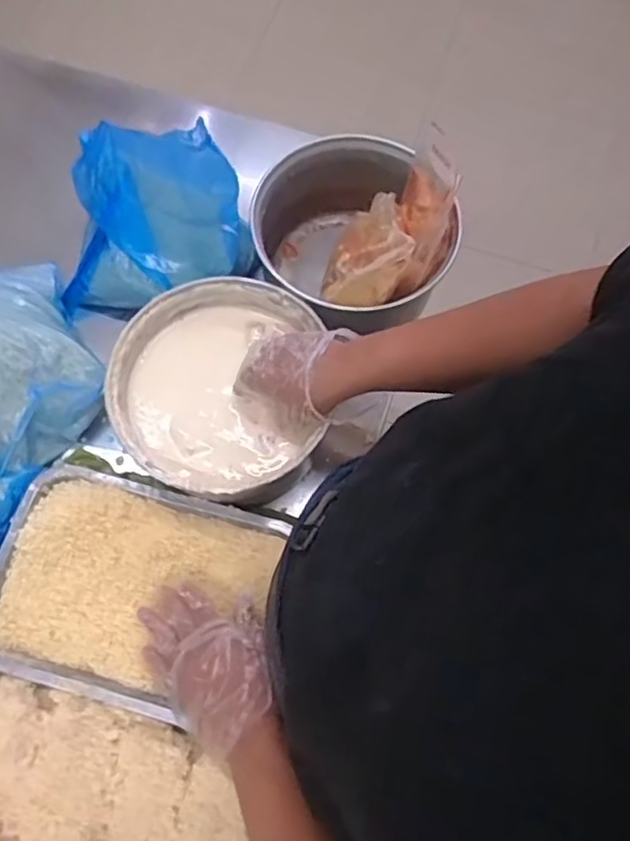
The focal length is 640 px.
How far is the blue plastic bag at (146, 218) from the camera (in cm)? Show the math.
Endpoints: (114, 125), (116, 317)
Actual size ≈ 21.7 cm
Apparent size = √((116 − 114)² + (317 − 125)²) = 192 px
Distance from the camera = focal length × actual size ÷ apparent size = 640 × 21.7 ÷ 192 = 72.3 cm
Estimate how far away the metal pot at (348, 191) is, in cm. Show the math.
Endpoints: (250, 234), (462, 234)
Actual size ≈ 25.7 cm
Apparent size = 462 − 250 = 212 px
Distance from the camera = focal length × actual size ÷ apparent size = 640 × 25.7 ÷ 212 = 77.6 cm
